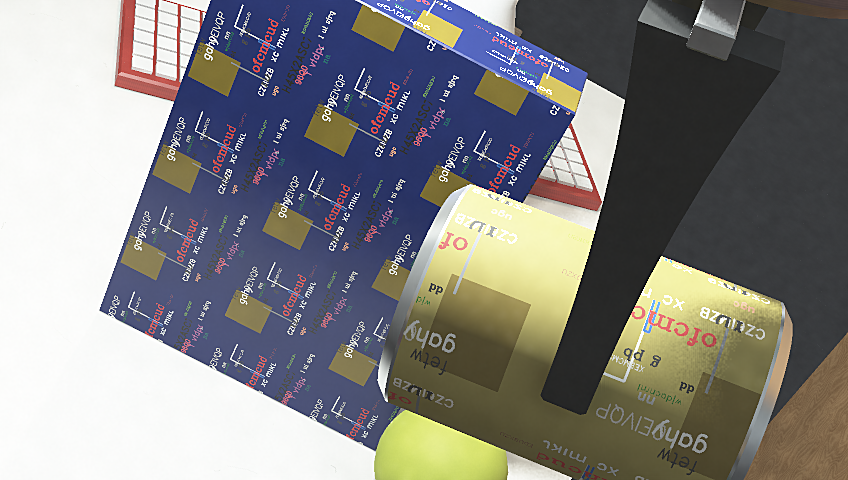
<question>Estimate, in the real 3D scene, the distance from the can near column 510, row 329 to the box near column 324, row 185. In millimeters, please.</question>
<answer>349 mm</answer>
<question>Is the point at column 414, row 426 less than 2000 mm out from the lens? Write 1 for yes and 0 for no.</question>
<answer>1</answer>
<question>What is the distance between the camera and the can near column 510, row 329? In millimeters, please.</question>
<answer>356 mm</answer>
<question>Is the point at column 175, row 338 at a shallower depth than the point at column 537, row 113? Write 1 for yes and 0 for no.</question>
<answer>0</answer>
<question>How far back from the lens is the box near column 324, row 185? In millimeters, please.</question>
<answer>691 mm</answer>
